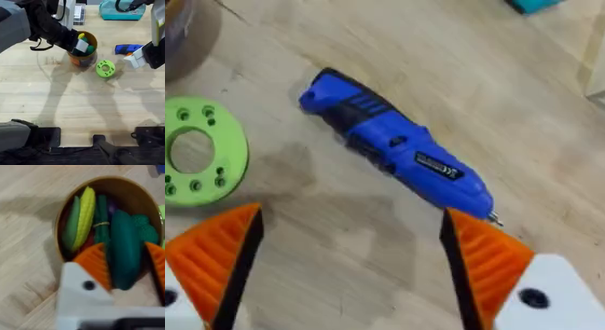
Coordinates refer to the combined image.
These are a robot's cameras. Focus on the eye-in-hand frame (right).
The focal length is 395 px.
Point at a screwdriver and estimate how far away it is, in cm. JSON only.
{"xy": [399, 146], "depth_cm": 33.6}
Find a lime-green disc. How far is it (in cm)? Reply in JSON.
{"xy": [190, 152], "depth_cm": 32.1}
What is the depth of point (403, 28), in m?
0.384
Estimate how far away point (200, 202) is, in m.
0.310
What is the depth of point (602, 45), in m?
0.449
